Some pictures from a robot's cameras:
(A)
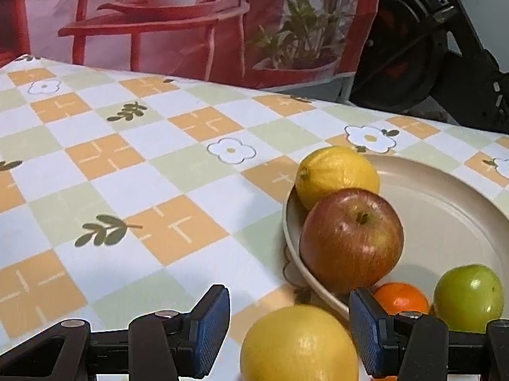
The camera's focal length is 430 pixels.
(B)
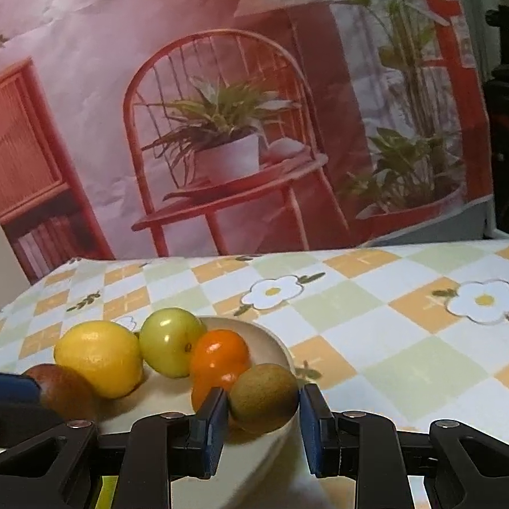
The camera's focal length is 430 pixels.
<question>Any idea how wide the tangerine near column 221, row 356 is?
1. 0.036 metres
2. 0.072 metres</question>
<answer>1. 0.036 metres</answer>
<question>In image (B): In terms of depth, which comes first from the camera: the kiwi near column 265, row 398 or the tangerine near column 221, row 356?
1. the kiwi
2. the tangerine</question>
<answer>1. the kiwi</answer>
